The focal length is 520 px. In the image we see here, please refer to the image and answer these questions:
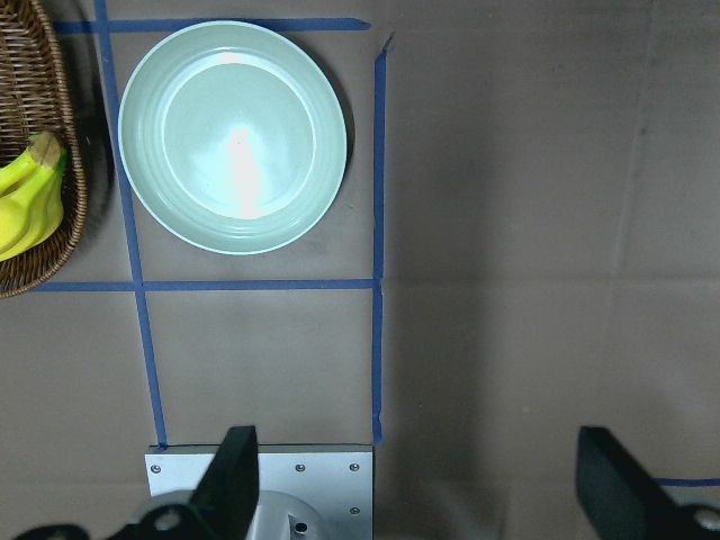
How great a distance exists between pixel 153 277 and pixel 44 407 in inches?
7.81

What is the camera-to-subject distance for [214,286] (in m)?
0.522

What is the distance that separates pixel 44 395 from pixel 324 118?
1.364ft

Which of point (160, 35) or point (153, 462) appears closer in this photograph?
point (160, 35)

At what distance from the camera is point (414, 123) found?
47.8 centimetres

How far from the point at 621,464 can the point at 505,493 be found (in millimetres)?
534

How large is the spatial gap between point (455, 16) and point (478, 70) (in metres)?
0.050

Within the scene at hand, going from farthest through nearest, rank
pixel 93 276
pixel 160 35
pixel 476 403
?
pixel 476 403 → pixel 93 276 → pixel 160 35

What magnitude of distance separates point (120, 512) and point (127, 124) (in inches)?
17.23

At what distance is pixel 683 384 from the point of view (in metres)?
0.565

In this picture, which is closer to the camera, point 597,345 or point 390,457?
point 597,345

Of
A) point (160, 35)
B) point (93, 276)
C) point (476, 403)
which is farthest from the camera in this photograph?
point (476, 403)

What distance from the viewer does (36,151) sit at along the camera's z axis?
0.413 metres

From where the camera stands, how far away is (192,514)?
0.106 m

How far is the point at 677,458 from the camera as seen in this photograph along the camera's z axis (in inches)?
23.34

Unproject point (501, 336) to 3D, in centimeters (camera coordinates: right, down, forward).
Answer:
(14.4, 6.8, 54.4)

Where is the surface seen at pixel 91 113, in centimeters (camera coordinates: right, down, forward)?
(-24.6, -14.4, 47.2)

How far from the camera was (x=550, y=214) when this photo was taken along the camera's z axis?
506 mm

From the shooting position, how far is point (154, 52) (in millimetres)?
436

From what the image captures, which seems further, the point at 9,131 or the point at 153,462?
the point at 153,462

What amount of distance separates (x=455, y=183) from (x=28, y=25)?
0.392 metres

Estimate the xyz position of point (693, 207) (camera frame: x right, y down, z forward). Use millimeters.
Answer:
(322, -63, 508)

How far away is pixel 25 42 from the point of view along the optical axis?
1.467ft
